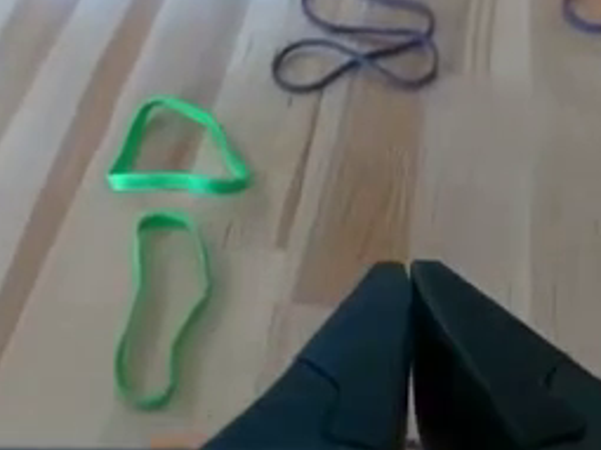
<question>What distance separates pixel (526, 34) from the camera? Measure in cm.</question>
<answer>roughly 33.5 cm</answer>
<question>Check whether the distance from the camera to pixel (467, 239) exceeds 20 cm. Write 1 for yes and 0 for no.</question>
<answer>1</answer>
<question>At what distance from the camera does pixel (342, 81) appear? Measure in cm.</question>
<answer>roughly 33.1 cm</answer>
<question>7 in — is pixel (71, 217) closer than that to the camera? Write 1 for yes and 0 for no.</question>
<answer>0</answer>
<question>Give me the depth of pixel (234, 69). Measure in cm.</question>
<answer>roughly 34.2 cm</answer>
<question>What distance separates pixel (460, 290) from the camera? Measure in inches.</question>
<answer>roughly 3.7 in</answer>
